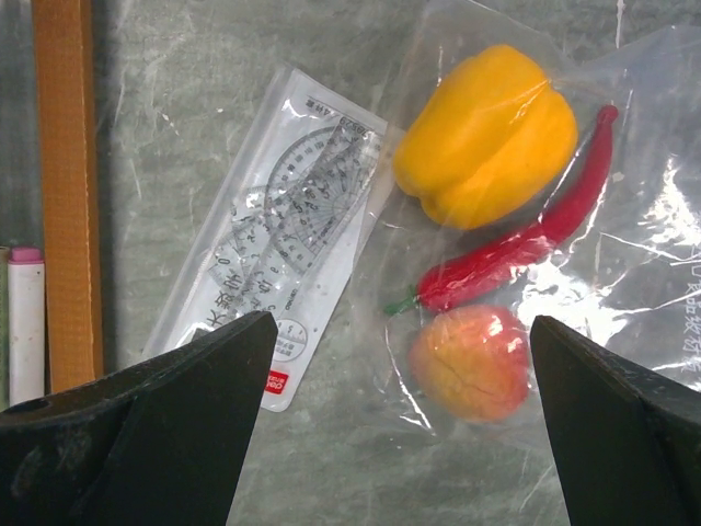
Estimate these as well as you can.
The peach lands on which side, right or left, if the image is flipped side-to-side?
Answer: left
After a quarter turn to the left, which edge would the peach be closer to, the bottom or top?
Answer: top
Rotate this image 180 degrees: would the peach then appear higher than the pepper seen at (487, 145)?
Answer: yes
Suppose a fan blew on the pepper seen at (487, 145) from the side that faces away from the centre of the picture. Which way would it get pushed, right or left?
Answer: left
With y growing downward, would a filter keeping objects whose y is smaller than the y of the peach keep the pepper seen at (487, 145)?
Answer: yes
